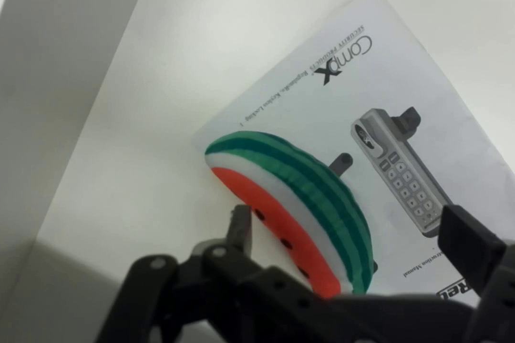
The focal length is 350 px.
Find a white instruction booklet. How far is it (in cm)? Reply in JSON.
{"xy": [356, 98], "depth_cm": 22.3}
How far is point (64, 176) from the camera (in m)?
0.248
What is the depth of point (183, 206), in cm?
24.5
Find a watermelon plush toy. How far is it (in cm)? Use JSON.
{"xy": [299, 198], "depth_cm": 18.4}
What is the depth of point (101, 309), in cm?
26.6
